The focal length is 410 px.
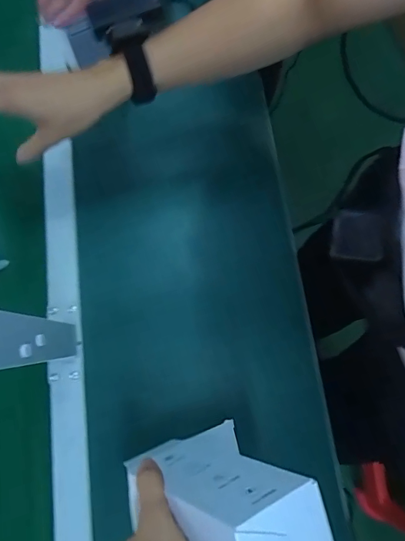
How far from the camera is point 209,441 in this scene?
1.386 ft

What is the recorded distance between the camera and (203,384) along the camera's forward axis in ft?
2.066

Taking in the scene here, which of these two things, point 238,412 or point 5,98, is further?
point 238,412

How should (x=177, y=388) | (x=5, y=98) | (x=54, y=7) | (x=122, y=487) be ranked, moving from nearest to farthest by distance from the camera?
(x=5, y=98), (x=54, y=7), (x=122, y=487), (x=177, y=388)

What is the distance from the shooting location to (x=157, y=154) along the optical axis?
601mm

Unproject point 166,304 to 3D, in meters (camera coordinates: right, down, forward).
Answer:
(-0.058, 0.051, 0.658)

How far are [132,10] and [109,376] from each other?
482mm

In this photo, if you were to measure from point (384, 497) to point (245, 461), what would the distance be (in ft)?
3.362

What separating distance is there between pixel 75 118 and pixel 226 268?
1.159 ft

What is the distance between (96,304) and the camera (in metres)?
0.637

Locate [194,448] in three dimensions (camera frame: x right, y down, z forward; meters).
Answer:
(-0.010, 0.163, 0.410)

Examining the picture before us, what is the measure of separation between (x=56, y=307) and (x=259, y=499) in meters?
0.360

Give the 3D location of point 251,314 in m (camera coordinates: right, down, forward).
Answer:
(0.072, 0.064, 0.653)

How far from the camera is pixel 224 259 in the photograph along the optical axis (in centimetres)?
66.2

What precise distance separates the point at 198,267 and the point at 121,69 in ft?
1.153

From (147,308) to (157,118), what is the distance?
288 millimetres

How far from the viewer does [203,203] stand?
646mm

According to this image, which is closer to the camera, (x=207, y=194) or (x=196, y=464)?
(x=196, y=464)

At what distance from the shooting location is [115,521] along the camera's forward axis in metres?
0.545

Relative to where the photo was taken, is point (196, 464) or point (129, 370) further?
point (129, 370)

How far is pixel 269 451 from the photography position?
0.576 m

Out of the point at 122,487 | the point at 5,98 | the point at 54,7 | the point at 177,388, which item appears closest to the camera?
the point at 5,98

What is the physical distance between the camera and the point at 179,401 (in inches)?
24.38
